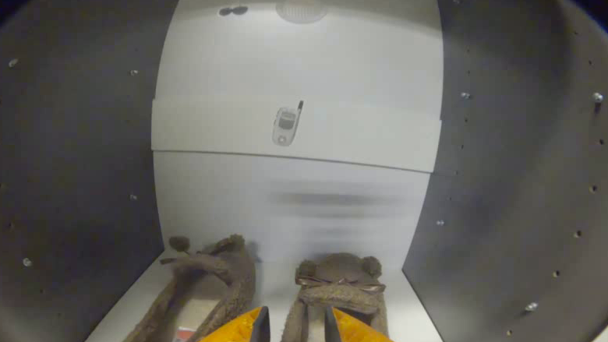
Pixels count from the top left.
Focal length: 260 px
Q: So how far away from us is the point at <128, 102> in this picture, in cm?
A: 21.3 centimetres
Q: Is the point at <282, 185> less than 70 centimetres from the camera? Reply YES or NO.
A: YES
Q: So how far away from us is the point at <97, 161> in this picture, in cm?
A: 17.8 centimetres
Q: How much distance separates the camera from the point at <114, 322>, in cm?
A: 14.7 centimetres
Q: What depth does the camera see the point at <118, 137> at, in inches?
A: 8.1 inches
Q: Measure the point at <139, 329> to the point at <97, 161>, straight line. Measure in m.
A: 0.168 metres
